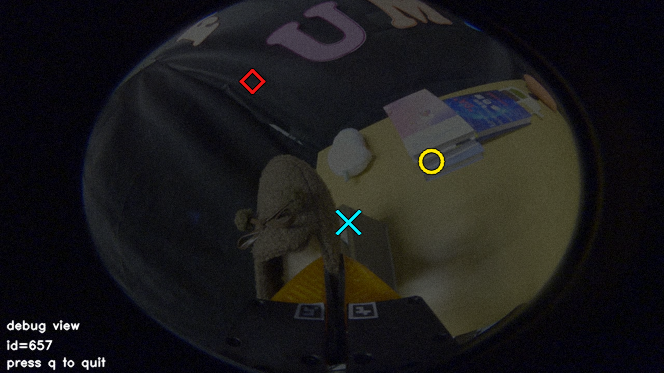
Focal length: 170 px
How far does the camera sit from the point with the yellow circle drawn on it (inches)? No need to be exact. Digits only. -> 13
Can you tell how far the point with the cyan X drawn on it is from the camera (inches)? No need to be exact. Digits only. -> 10
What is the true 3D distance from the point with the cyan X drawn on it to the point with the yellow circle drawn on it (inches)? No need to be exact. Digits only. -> 10
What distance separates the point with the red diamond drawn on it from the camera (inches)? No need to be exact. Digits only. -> 20
